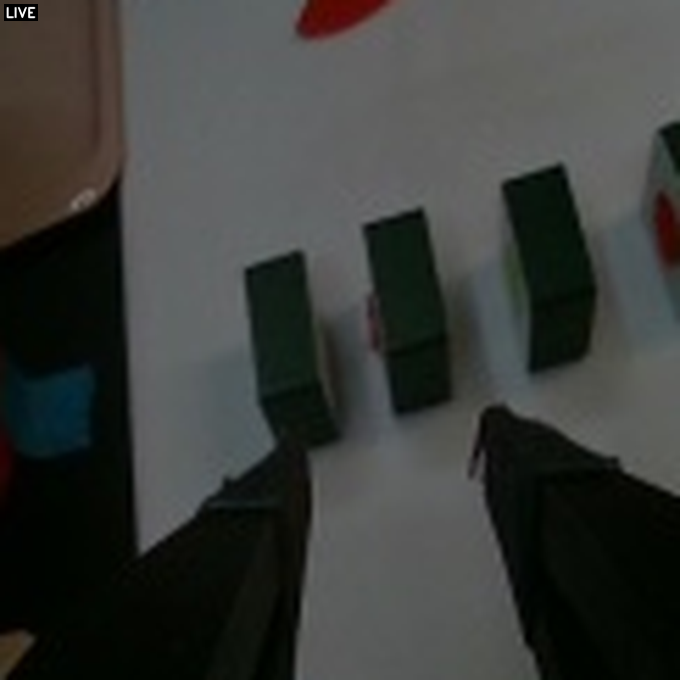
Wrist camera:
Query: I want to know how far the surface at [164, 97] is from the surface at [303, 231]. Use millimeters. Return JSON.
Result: {"estimate_mm": 68}
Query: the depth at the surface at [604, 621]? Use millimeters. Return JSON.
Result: {"estimate_mm": 95}
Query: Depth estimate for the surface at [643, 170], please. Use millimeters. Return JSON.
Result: {"estimate_mm": 258}
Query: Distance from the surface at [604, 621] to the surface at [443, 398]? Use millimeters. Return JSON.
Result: {"estimate_mm": 147}
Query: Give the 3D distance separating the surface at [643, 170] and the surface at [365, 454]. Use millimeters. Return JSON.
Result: {"estimate_mm": 107}
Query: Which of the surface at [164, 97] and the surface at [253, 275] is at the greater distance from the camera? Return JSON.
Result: {"estimate": "surface at [164, 97]"}
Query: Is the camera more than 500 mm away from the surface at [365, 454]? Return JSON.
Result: {"estimate": false}
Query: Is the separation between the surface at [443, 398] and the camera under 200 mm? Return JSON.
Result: {"estimate": false}
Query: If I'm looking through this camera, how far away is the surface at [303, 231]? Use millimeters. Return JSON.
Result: {"estimate_mm": 271}
